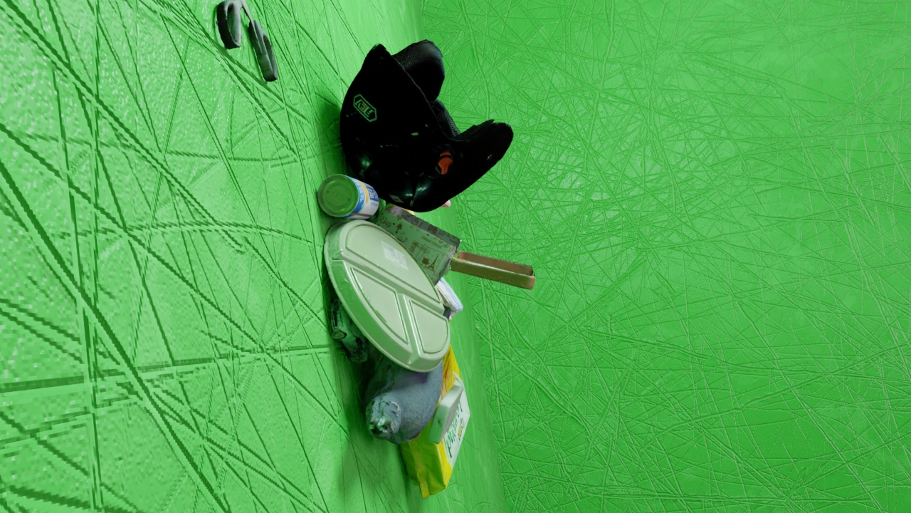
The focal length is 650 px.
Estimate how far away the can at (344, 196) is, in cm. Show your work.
Opposite edges: (316, 197), (378, 197)
Real span parallel to the image plane ≈ 8.2 cm
Apparent span = 378 - 316 = 62 px
Distance = focal length * real span / apparent span = 650 * 8.2 / 62 = 86.0 cm
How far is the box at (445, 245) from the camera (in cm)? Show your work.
Opposite edges: (374, 218), (531, 289)
Real span parallel to the image plane ≈ 27.7 cm
Apparent span = sqrt((531 - 374)^2 + (289 - 218)^2) = 172 px
Distance = focal length * real span / apparent span = 650 * 27.7 / 172 = 104.7 cm
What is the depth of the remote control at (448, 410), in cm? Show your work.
Opposite edges: (458, 385), (432, 443)
Real span parallel to the image plane ≈ 9.3 cm
Apparent span = sqrt((458 - 432)^2 + (443 - 385)^2) = 64 px
Distance = focal length * real span / apparent span = 650 * 9.3 / 64 = 94.5 cm
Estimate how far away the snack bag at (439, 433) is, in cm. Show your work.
Opposite edges: (453, 351), (411, 480)
Real span parallel to the image plane ≈ 22.5 cm
Apparent span = sqrt((453 - 411)^2 + (480 - 351)^2) = 136 px
Distance = focal length * real span / apparent span = 650 * 22.5 / 136 = 107.5 cm
